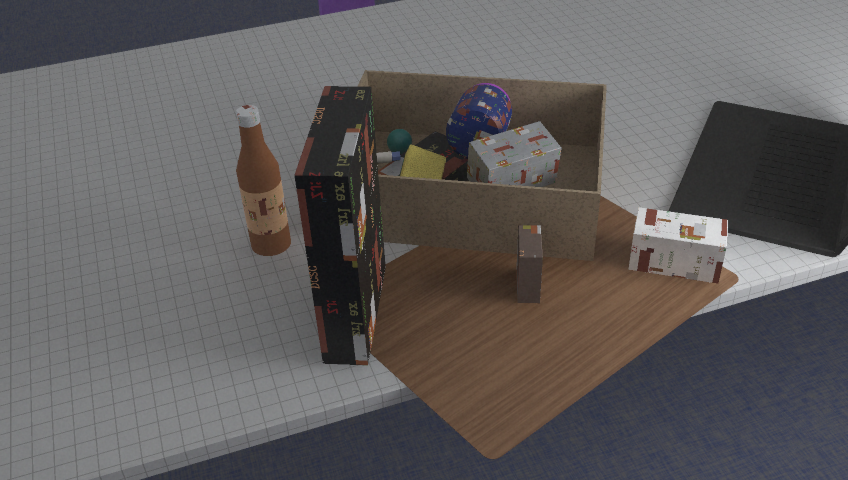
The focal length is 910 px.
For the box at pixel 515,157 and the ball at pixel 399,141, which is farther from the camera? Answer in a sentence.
Of the box at pixel 515,157 and the ball at pixel 399,141, the one with the larger depth is the ball.
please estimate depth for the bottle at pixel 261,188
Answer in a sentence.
The distance between the lens and the bottle at pixel 261,188 is 1.27 metres.
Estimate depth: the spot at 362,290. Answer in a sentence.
In this image, the depth of the spot at 362,290 is roughly 1.10 metres.
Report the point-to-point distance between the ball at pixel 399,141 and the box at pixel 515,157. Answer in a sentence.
As the crow flies, the ball at pixel 399,141 to the box at pixel 515,157 is 0.29 metres.
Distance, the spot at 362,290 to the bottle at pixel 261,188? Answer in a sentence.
The vector from the spot at 362,290 to the bottle at pixel 261,188 has a length of 0.26 metres.
